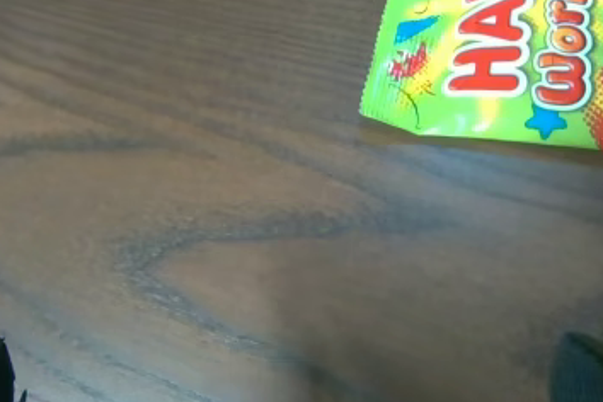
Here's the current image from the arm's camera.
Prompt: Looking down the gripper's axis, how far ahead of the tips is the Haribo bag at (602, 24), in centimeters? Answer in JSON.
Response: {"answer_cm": 11.8}

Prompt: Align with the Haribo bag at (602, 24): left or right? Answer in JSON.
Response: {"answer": "right"}

